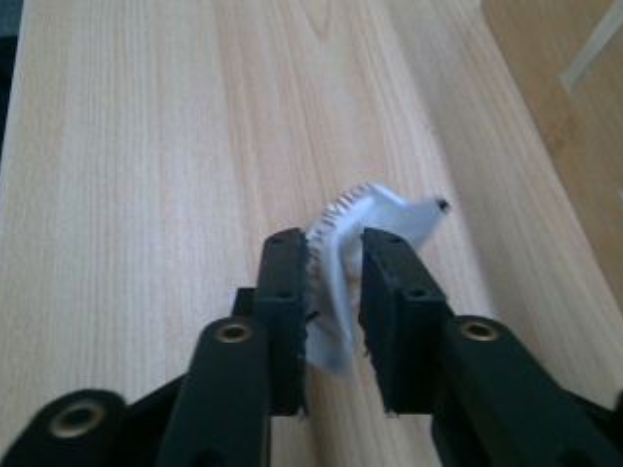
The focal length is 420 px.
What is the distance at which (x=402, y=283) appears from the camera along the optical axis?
0.250ft

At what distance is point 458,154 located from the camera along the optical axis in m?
0.15

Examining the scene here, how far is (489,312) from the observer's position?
0.12 metres

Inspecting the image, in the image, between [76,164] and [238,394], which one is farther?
[76,164]

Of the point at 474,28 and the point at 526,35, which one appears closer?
the point at 526,35

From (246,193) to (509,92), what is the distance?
10.4 centimetres

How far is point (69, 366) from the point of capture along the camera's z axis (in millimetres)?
119

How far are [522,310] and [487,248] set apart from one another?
2.1 cm

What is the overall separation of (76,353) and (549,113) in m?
0.17

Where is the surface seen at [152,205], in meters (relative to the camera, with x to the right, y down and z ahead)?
(-0.053, -0.009, 0.140)

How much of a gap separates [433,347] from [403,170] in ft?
0.28

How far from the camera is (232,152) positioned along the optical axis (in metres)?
0.15

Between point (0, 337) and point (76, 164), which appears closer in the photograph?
point (0, 337)

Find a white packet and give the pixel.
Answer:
[380, 211]

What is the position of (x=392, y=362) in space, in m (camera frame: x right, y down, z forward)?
(0.014, 0.023, 0.074)

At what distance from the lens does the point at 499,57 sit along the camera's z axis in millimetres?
166

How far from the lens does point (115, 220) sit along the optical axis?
0.452 feet

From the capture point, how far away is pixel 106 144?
15.0 centimetres
